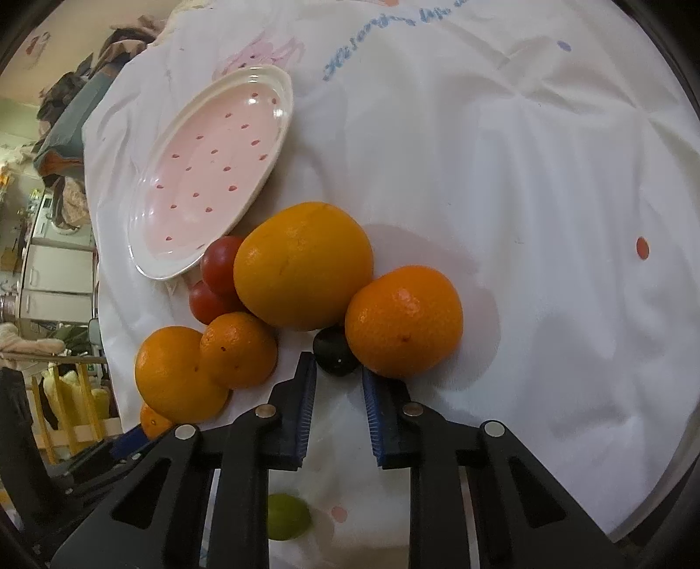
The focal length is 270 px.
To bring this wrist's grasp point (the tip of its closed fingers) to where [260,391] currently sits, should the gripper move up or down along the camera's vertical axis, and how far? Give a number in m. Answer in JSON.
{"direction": "down", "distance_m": 0.020}

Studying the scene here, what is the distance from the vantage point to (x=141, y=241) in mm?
195

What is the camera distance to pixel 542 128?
0.088 metres

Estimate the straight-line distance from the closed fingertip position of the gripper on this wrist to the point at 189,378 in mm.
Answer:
87

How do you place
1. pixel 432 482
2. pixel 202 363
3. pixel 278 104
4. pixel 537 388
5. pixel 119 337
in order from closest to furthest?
pixel 432 482 → pixel 537 388 → pixel 202 363 → pixel 278 104 → pixel 119 337

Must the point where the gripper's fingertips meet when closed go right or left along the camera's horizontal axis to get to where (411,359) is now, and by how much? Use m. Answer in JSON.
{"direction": "right", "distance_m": 0.022}

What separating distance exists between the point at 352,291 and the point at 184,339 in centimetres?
10.8

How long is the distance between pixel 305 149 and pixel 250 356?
12.5cm

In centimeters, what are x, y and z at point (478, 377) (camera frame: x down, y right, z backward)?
(3.1, 5.1, -8.6)

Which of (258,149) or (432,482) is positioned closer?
(432,482)

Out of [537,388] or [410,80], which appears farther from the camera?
[410,80]

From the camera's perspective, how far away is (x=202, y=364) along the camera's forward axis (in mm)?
135

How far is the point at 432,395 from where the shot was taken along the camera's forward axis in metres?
0.097

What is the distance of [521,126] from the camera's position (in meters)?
0.093

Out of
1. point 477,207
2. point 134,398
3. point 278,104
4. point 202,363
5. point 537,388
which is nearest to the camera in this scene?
point 537,388

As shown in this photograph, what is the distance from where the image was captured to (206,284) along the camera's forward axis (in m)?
0.137

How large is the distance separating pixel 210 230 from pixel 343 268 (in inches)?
5.21

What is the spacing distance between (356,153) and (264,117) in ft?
0.349

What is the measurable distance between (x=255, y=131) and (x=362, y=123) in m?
0.102

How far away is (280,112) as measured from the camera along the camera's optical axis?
0.507 ft

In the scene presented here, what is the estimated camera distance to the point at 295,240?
9.9 cm

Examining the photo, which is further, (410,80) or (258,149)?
(258,149)

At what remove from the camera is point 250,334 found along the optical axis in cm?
13.0

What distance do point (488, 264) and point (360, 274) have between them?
51 mm

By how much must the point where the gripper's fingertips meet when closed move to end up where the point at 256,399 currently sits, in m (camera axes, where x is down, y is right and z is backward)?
(0.026, -0.049, -0.013)

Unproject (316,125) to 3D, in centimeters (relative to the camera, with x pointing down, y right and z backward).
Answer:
(-10.6, -1.5, -14.8)

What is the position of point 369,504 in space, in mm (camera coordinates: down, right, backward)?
(101, 14, -98)
